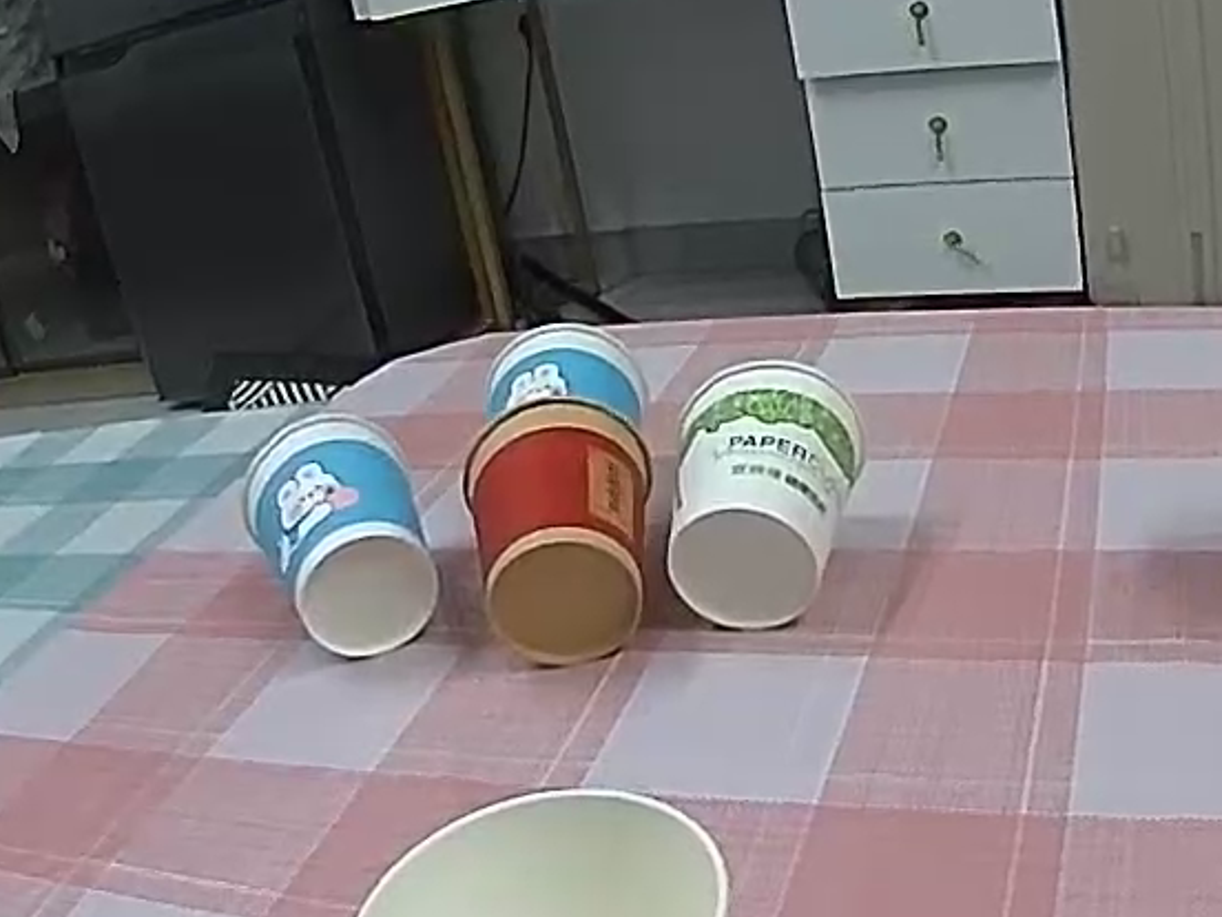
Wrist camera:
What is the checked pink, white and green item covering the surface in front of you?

A tablecloth

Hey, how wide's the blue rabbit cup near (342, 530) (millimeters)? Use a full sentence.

For the blue rabbit cup near (342, 530), the width is 62 mm.

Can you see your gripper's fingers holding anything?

No, none of my gripper's fingers are visible, so I can't tell from this view whether I'm holding anything.

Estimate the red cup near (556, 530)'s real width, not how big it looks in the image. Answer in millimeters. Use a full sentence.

To grasp the red cup near (556, 530), the gripper must open about 60 mm.

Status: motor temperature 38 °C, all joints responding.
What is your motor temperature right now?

My motor temperature is 38 °C.

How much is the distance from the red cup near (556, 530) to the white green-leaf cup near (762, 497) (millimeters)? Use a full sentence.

The vector from the red cup near (556, 530) to the white green-leaf cup near (762, 497) has a length of 71 mm.

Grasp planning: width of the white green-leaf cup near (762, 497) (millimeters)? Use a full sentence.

The physical width of the white green-leaf cup near (762, 497) comes out to 61 mm.

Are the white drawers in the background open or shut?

The white drawers are shut.

